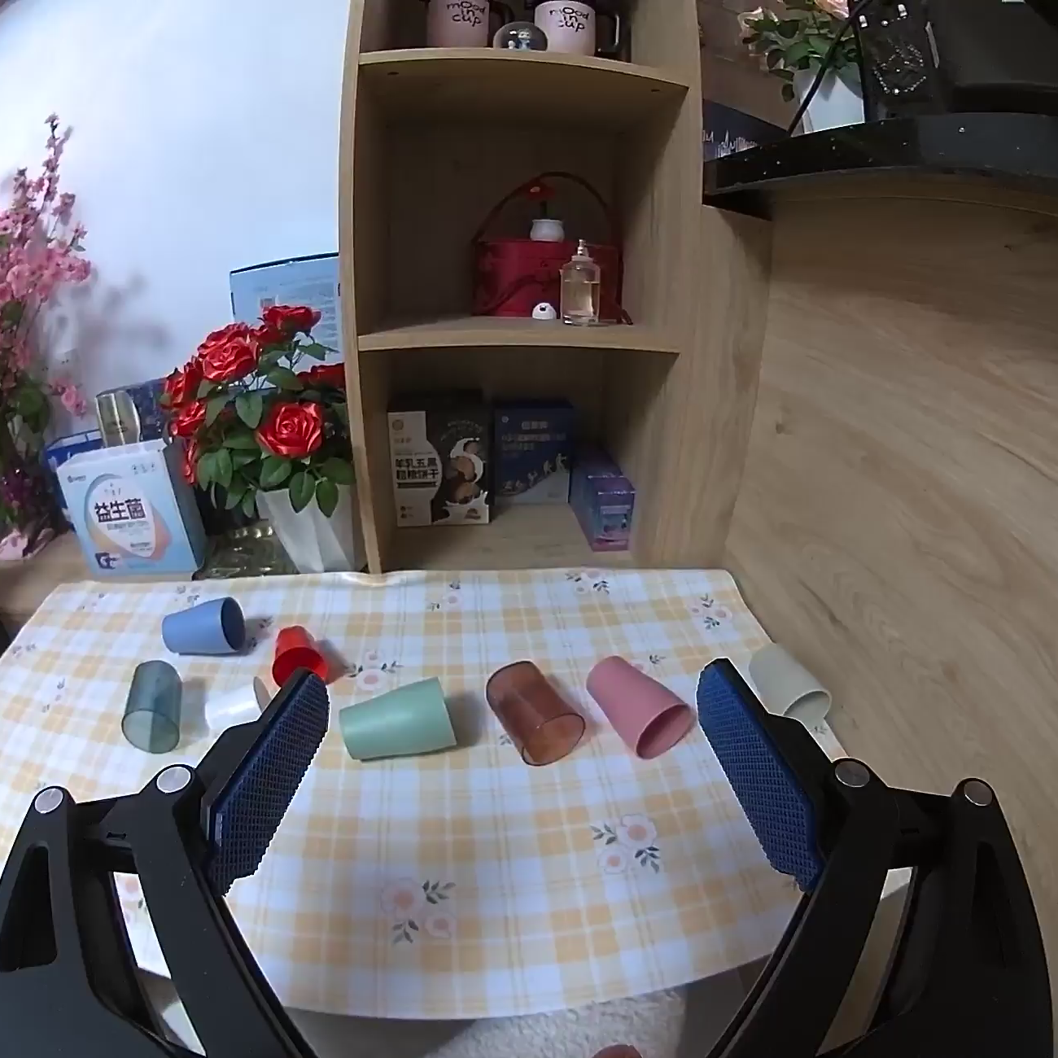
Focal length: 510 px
With x increasing rightward in the image, would sorting the list [the mint green cup at (409, 721), the pink cup at (640, 706)] by ascending x leave it unchanged? -> Yes
To centre the blue cup at (211, 626) by trimming the frame, which side should I trim, left or right? -> Right
If this image were projected onto a thin screen and watched from in front of the screen, would the pink cup at (640, 706) appear to the right or left of the mint green cup at (409, 721)? -> Right
